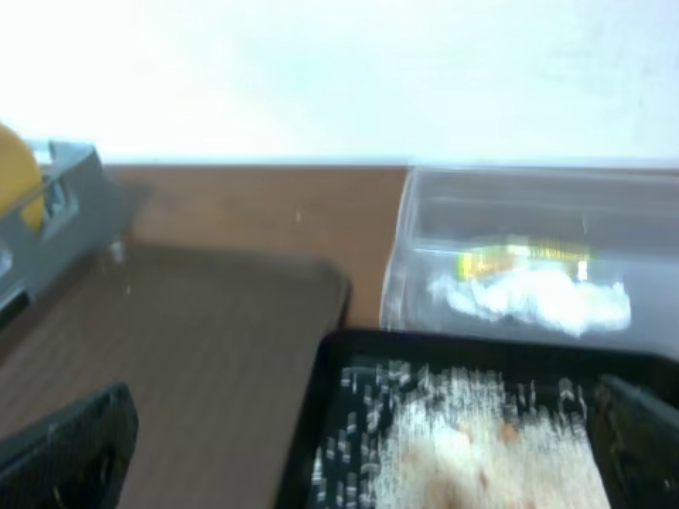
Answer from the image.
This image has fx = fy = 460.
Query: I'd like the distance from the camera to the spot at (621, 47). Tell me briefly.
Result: It's roughly 0.521 meters from the lens.
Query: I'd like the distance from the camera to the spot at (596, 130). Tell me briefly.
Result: It's roughly 0.586 meters from the lens.
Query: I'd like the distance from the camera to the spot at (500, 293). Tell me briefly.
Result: It's roughly 0.379 meters from the lens.
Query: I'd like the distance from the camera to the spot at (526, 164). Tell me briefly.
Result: It's roughly 0.628 meters from the lens.
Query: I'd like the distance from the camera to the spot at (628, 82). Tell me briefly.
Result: It's roughly 0.544 meters from the lens.
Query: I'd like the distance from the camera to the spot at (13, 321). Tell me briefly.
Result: It's roughly 0.433 meters from the lens.
